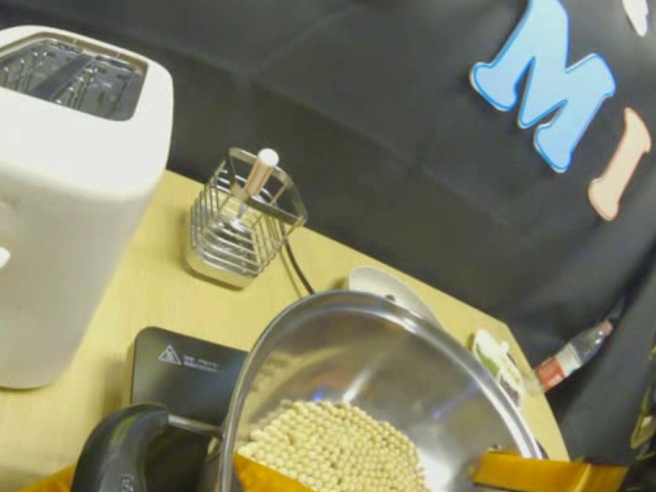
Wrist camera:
Operator: Is it the case that the black induction cooktop near (179, 368) lies farther from the camera than the stainless steel pot near (426, 400)?
Robot: no
Operator: Give me the range from the camera to the white toaster near (11, 205). Measure in millimeters.
Robot: about 104 millimetres
Operator: Which is more close to camera, pixel (364, 316) or pixel (298, 1)?
Robot: pixel (364, 316)
Operator: the depth at pixel (44, 134)? Measure in millimeters.
Robot: about 113 millimetres
Operator: Camera-to-pixel (139, 461) range? Measure in millimeters.
Robot: about 82 millimetres
Operator: Which is nearer to us in this shot, pixel (369, 57) or pixel (148, 142)?
Robot: pixel (148, 142)
